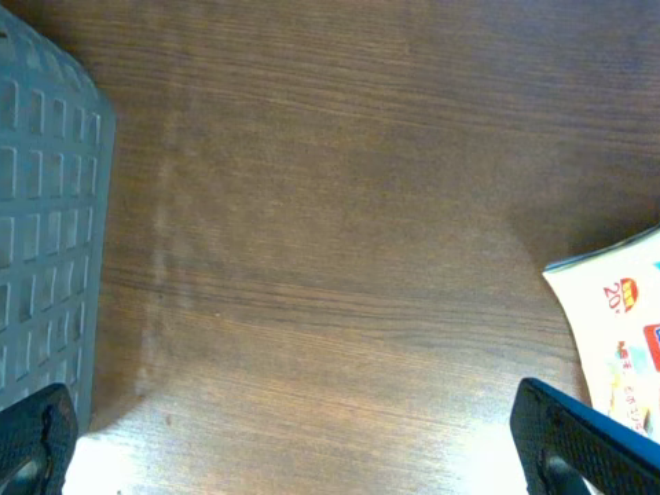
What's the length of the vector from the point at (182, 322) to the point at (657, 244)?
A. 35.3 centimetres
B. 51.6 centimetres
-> A. 35.3 centimetres
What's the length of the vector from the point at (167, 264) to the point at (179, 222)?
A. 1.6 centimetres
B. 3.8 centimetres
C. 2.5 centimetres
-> B. 3.8 centimetres
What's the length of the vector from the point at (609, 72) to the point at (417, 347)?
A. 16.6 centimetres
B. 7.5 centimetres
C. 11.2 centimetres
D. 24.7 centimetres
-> D. 24.7 centimetres
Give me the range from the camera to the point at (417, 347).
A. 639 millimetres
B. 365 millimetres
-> B. 365 millimetres
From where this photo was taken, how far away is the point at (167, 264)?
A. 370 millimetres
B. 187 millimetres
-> A. 370 millimetres
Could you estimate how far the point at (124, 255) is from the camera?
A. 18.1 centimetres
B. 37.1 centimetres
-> B. 37.1 centimetres
